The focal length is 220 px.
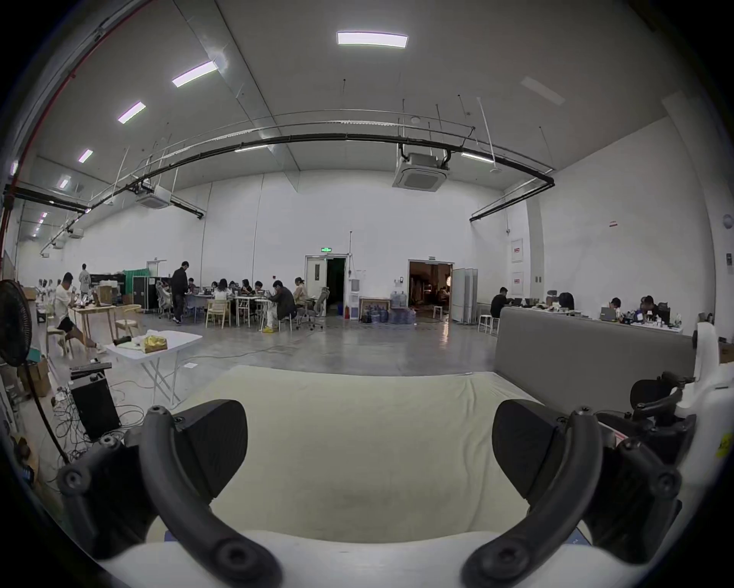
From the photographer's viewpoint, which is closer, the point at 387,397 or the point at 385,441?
the point at 385,441

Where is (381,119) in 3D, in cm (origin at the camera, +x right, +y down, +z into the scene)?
(34.9, -429.0, 421.9)

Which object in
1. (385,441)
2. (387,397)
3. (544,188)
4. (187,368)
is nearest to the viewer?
(385,441)

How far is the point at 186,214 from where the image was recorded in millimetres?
6689

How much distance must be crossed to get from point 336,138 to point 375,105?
69.83 inches

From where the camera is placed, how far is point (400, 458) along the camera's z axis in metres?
0.648

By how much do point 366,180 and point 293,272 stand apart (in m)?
4.145

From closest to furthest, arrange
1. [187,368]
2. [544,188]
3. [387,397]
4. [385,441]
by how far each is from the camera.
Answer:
[385,441], [387,397], [187,368], [544,188]

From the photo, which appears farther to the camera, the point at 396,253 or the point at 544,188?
the point at 396,253

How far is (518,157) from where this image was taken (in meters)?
4.614

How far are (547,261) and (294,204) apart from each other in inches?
368.57

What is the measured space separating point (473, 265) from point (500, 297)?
2822mm

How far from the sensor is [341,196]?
23.184ft

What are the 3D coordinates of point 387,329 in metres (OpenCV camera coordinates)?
(0.534, 0.919, 5.654)

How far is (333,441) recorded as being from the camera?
741 mm

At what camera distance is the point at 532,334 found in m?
1.059

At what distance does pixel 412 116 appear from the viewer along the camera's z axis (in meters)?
4.030

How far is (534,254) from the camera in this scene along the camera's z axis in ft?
20.472

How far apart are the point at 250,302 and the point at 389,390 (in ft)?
16.838

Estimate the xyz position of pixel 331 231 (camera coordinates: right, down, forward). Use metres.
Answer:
(-1.222, -2.138, 7.096)

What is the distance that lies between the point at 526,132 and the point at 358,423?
671.0 cm

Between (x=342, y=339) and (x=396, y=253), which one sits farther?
(x=396, y=253)

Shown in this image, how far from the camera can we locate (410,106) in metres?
3.641
